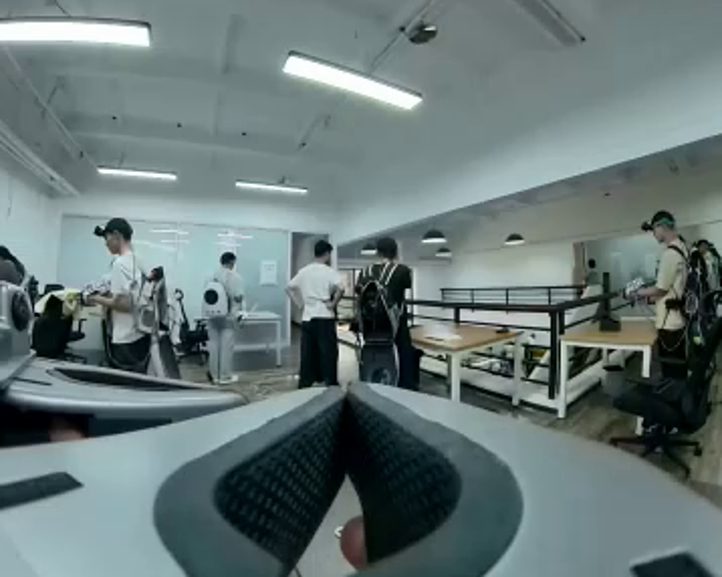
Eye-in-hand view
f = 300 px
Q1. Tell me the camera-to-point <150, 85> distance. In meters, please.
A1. around 2.70 meters

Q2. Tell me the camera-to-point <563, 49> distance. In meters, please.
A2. around 2.04 meters

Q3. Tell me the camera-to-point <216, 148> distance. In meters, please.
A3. around 4.18 meters

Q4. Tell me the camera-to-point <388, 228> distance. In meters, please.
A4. around 4.89 meters

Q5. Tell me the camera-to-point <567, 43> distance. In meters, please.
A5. around 1.94 meters

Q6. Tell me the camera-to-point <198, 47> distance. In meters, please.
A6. around 2.23 meters

